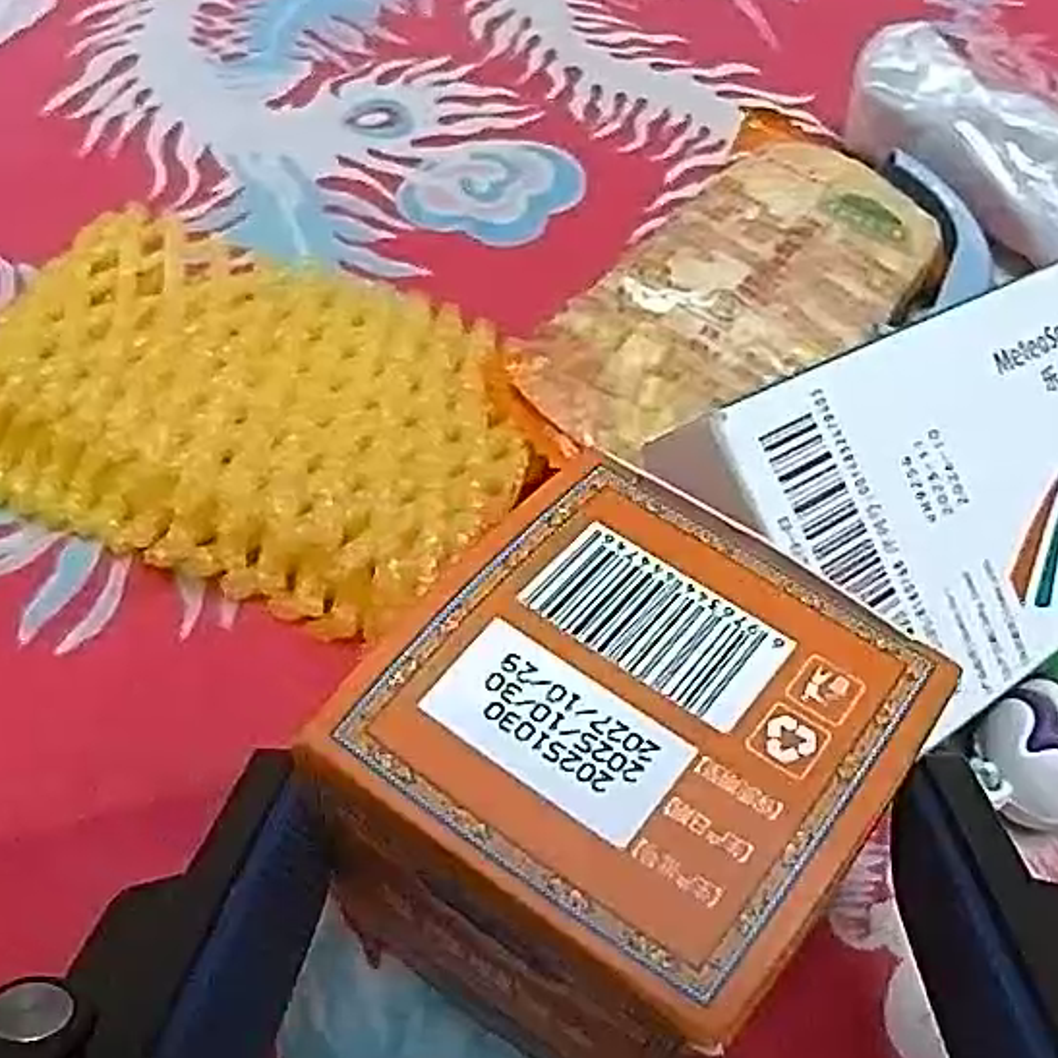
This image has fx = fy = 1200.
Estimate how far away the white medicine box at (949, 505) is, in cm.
15.8
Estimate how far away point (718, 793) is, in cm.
9.5
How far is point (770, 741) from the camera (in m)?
0.099
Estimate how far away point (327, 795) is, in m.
0.099
